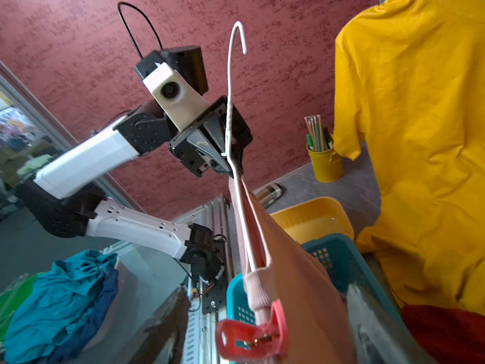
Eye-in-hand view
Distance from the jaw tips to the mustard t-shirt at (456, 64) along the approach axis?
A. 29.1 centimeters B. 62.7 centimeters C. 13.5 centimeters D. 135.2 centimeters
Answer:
A
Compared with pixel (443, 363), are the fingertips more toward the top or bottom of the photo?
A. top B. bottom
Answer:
A
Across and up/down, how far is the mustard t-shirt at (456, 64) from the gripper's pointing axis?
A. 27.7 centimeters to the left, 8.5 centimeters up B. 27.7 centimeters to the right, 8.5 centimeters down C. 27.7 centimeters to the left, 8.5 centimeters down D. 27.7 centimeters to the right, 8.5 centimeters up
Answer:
D
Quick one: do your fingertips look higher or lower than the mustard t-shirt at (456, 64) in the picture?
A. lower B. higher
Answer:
A
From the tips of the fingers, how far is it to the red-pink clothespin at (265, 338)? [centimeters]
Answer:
1.6 centimeters
